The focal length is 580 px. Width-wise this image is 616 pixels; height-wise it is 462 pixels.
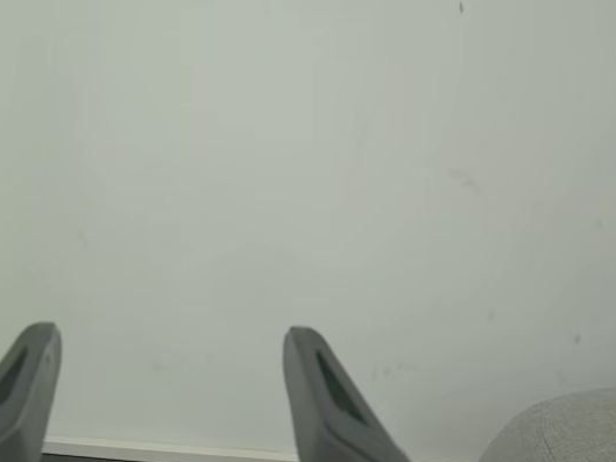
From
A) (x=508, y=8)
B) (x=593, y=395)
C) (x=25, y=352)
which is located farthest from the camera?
(x=508, y=8)

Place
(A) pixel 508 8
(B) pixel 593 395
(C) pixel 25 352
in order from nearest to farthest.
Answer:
1. (C) pixel 25 352
2. (B) pixel 593 395
3. (A) pixel 508 8

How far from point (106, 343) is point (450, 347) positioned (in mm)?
420

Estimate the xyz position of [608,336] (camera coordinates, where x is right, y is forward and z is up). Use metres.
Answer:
(0.317, 0.677, -0.117)

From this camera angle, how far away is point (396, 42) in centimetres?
59.1

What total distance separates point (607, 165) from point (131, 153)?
47.7cm

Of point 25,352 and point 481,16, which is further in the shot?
point 481,16

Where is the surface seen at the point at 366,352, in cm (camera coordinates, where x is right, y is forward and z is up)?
(6.7, 69.1, -14.4)

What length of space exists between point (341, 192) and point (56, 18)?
0.352 metres

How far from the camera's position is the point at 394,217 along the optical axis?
642mm

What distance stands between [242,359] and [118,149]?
295 mm

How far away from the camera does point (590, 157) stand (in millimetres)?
621

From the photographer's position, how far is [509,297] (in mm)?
666

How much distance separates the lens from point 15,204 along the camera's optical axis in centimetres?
64.4

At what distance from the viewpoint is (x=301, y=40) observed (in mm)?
591

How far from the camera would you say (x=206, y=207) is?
25.27 inches

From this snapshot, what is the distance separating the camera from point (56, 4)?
0.580 meters

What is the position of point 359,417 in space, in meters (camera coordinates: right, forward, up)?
(0.008, 0.087, -0.028)

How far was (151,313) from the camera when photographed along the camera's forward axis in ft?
2.239

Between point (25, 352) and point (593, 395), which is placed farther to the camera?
point (593, 395)

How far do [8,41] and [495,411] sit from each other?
0.697 m

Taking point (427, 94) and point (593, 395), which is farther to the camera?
point (427, 94)

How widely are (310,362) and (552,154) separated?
1.900 ft
